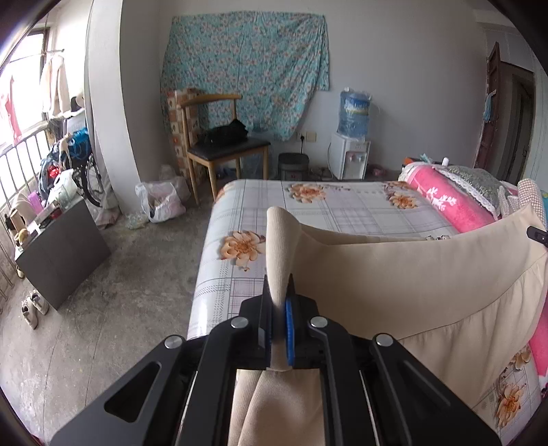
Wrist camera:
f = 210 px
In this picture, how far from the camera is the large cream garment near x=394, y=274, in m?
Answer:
It's roughly 0.156 metres from the lens.
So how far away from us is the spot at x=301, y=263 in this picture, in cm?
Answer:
Roughly 16.5 centimetres.
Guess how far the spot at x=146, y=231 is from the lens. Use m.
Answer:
The camera is 1.161 metres from the spot at x=146, y=231.
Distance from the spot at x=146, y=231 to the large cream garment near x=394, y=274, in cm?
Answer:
Best guess: 135.7 centimetres.
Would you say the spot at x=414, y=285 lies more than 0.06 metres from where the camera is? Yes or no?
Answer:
yes
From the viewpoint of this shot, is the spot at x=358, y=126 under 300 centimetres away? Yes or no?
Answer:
yes
